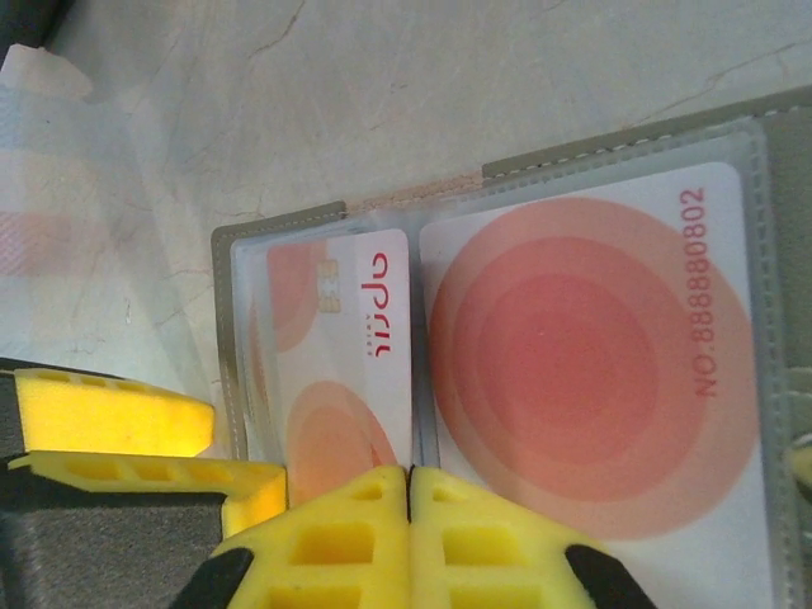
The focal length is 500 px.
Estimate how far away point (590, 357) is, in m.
0.080
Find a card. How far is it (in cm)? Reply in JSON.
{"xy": [590, 326], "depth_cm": 7.9}
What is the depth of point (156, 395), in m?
0.170
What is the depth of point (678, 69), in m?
0.077
